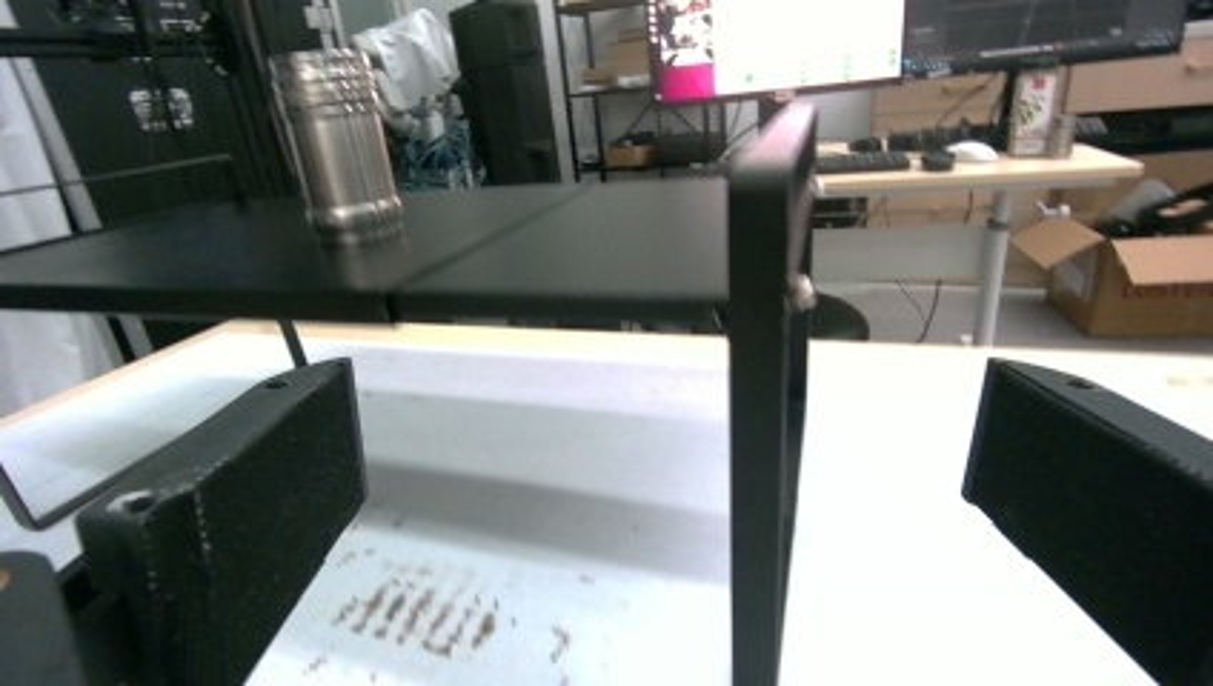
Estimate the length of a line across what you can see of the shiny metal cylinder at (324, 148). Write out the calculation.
Actual size ≈ 3.9 cm
Edges: (291, 156), (381, 135)
Apparent size = √((381 − 291)² + (156 − 135)²) = 92 px
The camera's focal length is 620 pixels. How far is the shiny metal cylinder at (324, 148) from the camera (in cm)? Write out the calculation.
Distance = focal length × actual size ÷ apparent size = 620 × 3.9 ÷ 92 = 26.3 cm
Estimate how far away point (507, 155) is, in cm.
243.1
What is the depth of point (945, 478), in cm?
31.4
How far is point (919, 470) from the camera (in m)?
0.323
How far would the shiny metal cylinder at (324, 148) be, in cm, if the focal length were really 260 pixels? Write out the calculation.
Distance = focal length × actual size ÷ apparent size = 260 × 3.9 ÷ 92 = 11.0 cm
